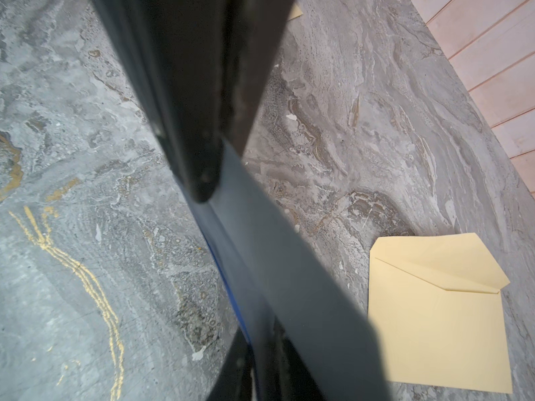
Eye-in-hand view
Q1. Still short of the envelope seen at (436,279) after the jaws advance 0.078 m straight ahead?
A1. Yes.

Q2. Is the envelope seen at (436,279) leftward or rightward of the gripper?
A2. Right.

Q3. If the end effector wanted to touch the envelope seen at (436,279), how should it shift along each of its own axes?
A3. Right: 0.205 m, down: 0.116 m, forward: 0.141 m.

